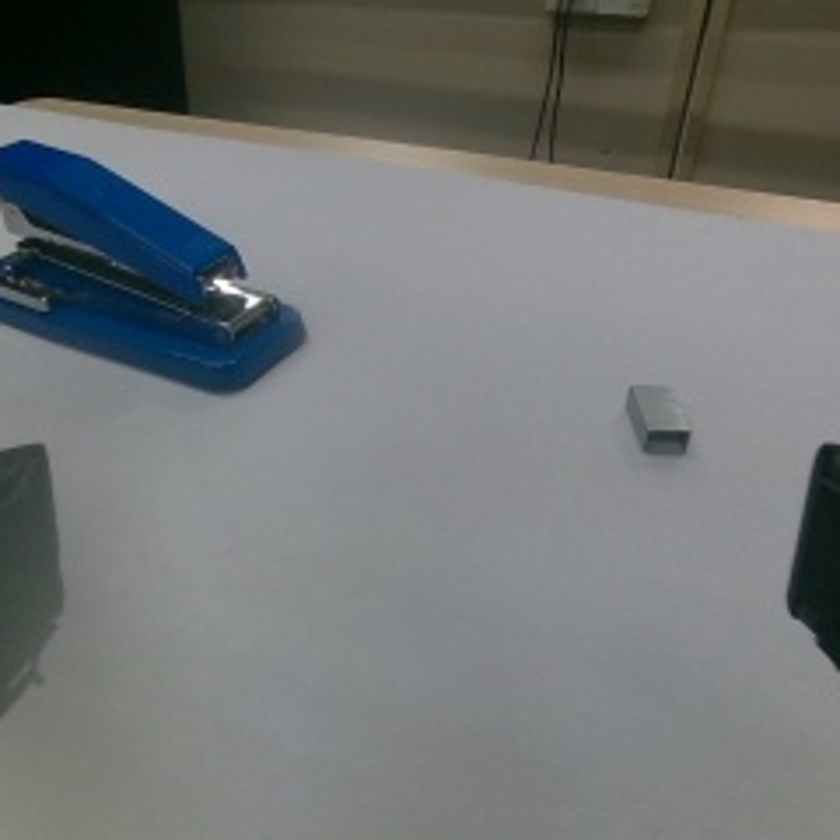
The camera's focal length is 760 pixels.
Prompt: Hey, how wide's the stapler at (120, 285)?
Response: 0.057 m

